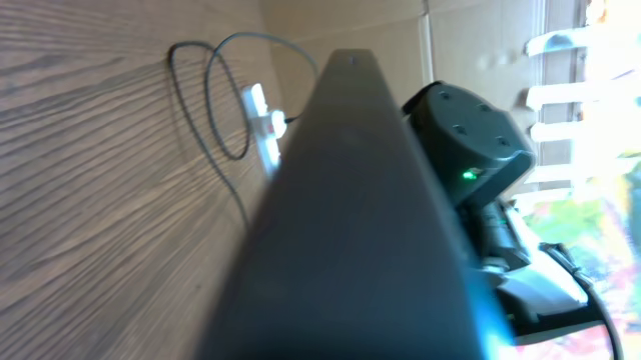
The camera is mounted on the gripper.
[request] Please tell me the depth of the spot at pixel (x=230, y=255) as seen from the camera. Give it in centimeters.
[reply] Estimated at 45.1 cm.
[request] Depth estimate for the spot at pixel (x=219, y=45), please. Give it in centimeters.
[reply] I'd say 52.8 cm.
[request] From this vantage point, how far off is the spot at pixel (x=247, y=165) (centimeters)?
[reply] 57.8 cm from the camera.
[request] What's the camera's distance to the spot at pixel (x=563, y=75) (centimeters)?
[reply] Estimated at 90.9 cm.
